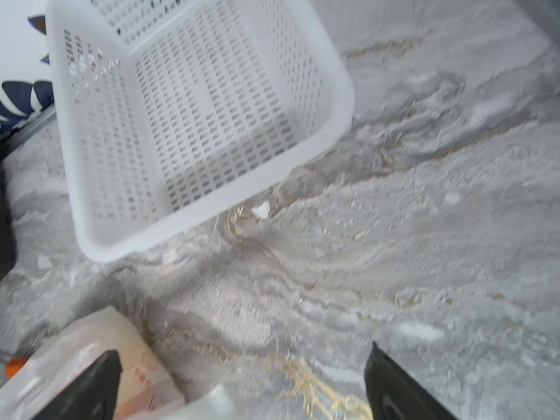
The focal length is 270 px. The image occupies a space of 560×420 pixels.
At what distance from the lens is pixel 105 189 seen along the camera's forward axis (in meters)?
0.265

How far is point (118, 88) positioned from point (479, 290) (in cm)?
45.2

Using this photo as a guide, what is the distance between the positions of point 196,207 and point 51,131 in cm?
39.8

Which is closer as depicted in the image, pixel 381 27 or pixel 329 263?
pixel 329 263

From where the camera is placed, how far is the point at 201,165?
0.333 meters

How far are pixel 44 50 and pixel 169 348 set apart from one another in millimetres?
461

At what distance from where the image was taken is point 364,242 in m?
0.278

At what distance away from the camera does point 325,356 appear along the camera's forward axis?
265 millimetres

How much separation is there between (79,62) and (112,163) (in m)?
0.133

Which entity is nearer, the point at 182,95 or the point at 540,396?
the point at 540,396

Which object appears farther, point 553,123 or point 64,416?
point 553,123

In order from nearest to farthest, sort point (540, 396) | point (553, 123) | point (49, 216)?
point (540, 396), point (553, 123), point (49, 216)

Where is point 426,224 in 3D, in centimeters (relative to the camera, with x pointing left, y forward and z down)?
(-13.2, 27.0, 1.3)

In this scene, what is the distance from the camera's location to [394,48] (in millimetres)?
309

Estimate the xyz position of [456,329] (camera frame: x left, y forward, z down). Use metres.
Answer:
(-0.146, 0.250, 0.094)

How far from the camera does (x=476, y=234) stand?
0.855 feet

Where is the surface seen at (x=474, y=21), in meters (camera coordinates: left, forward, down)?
(-0.189, 0.298, -0.174)

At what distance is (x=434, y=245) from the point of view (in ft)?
0.870

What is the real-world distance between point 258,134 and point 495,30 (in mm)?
246

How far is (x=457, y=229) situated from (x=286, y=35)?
228 mm

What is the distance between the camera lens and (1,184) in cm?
41.3

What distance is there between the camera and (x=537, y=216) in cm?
25.5

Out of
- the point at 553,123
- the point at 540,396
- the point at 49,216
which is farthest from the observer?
the point at 49,216
